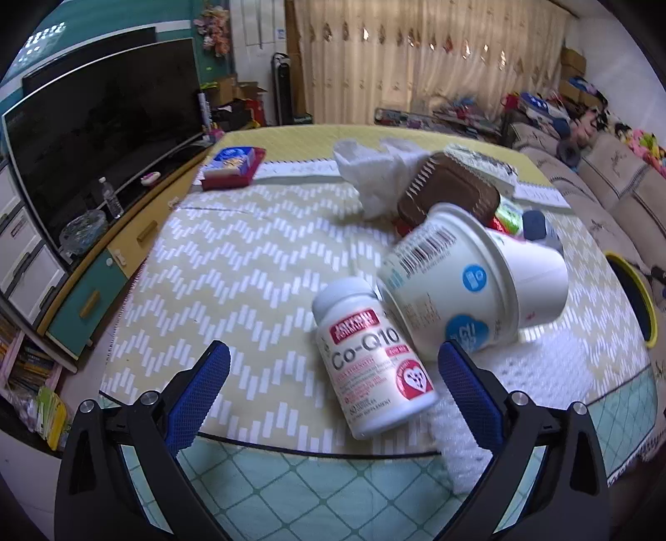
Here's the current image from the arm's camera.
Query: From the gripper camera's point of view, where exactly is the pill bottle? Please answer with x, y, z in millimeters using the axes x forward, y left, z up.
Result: (109, -19, -39)
